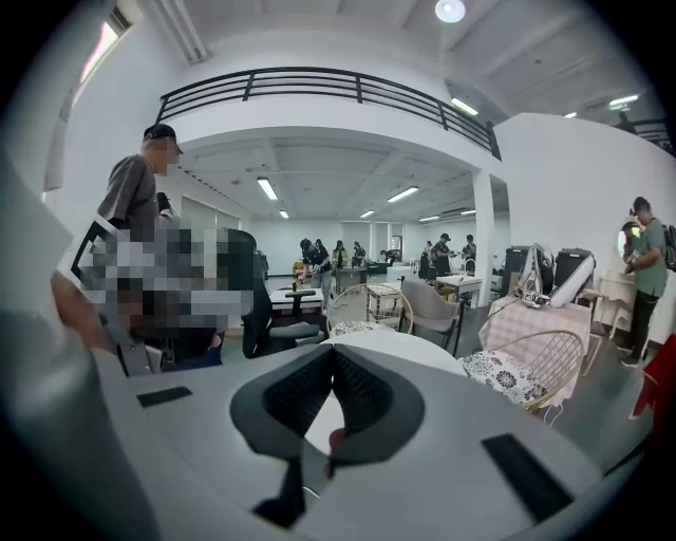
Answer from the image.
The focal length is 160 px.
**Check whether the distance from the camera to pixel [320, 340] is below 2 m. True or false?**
true

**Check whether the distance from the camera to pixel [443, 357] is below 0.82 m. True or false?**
true

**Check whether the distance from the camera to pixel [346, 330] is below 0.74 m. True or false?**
false

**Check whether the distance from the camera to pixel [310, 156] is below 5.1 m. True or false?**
true

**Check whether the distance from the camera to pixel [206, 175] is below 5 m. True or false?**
true

